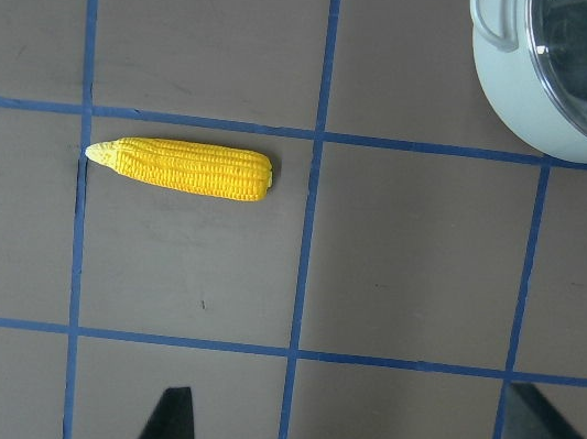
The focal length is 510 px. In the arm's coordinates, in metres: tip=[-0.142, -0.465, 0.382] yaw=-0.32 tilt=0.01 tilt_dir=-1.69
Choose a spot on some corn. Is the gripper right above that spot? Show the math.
Corn: pixel (181, 165)
Going straight down, the gripper lands at: (315, 225)
Offset right in the image: about -0.129 m
Offset up in the image: about 0.066 m
Image right, in the arm's axes = (cos(yaw), sin(yaw)) = (cos(-0.32), sin(-0.32)) = (0.949, -0.315)
Image up, in the arm's axes = (-sin(yaw), cos(yaw)) = (0.315, 0.949)
Move = offset right * image right + offset up * image up = -0.129 * (0.949, -0.315) + 0.066 * (0.315, 0.949) = (-0.102, 0.103) m
Target = tip + move = (-0.142, -0.465) + (-0.102, 0.103) = (-0.244, -0.362) m
Distance to move = sqrt((-0.102)^2 + 0.103^2) = 0.145 m
Lined up (within 0.02 m)? 0.145 >= 0.02, so no
